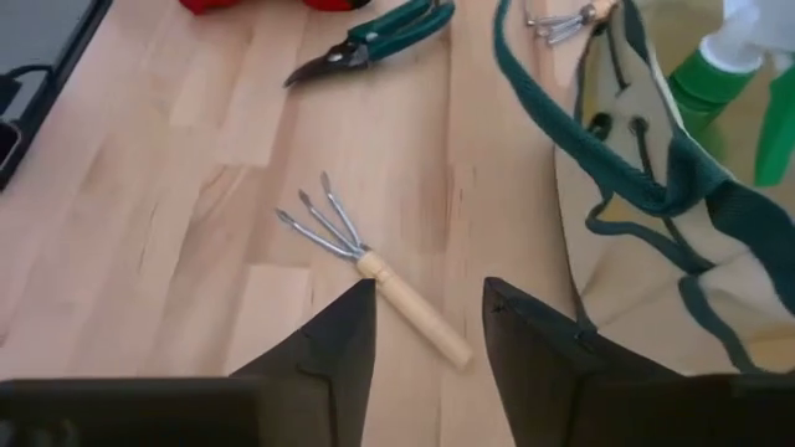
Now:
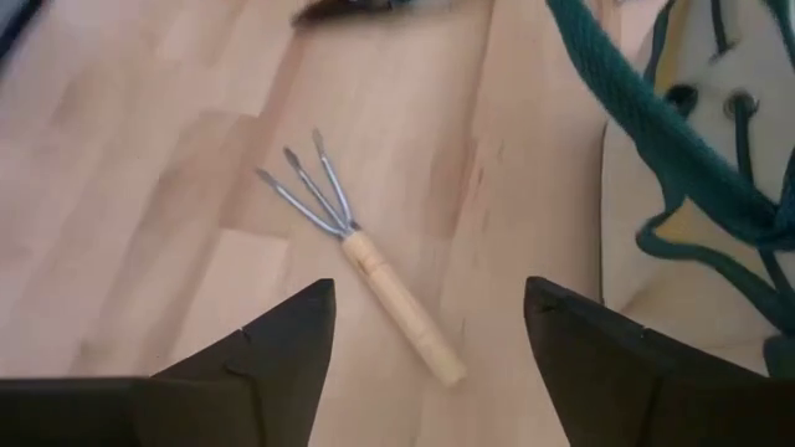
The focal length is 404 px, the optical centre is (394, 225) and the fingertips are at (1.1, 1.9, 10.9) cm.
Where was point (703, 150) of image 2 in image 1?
[615, 158]
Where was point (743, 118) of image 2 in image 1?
[641, 133]
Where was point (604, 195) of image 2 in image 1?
[561, 198]
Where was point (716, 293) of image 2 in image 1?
[644, 255]
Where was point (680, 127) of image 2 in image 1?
[599, 146]
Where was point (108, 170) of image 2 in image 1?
[140, 226]
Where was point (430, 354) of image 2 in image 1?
[442, 342]
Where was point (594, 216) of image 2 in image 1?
[555, 215]
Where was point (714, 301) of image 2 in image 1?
[645, 261]
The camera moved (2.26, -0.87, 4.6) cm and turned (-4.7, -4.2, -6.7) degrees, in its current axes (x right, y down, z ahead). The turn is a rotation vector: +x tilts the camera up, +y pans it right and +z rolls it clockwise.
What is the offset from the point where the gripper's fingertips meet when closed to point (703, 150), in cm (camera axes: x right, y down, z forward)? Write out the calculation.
Match in image 1: (615, 158)
Lens distortion: small
Corrected for the turn = (615, 158) rotated by (4.7, 4.2, 6.7) degrees = (668, 149)
Shift in x = 668 − 703 = -35 px
Pixels from centre = 668 − 394 = 274 px
Depth = (focal length × move right − pixels from centre × move ahead) / shift = (404 × 2.26 − 274 × 4.6) / (-35) = (913.04 − 1260.4) / (-35) = -347.36 / (-35) = 9.9 cm
Right of the camera = (x − centre x) × depth / focal length = (703 − 394) × 9.9 / 404 = 7.6 cm
Down from the camera = (y − centre y) × depth / focal length = (150 − 225) × 9.9 / 404 = -1.8 cm
From the fingertips = (right, down, depth) − fingertips = (7.6, -1.8, 9.9) − (1.1, 1.9, 10.9) = (6.5, -3.7, -1.0) cm
Between the fingers? no
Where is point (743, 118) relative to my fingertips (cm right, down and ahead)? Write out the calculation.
Match in image 1: (641, 133)
Lens distortion: small
Corrected for the turn = (641, 133) rotated by (4.7, 4.2, 6.7) degrees = (701, 125)
Shift in x = 701 − 743 = -42 px
Pixels from centre = 701 − 394 = 307 px
Depth = (focal length × move right − pixels from centre × move ahead) / shift = (404 × 2.26 − 307 × 4.6) / (-42) = (913.04 − 1412.2) / (-42) = -499.16 / (-42) = 11.9 cm
Right of the camera ≈ 10.5 cm
Down from the camera ≈ -3.2 cm
From the fingertips = (right, down, depth) − fingertips = (10.5, -3.2, 11.9) − (1.1, 1.9, 10.9) = (9.4, -5.1, 1.0) cm
Between the fingers? no
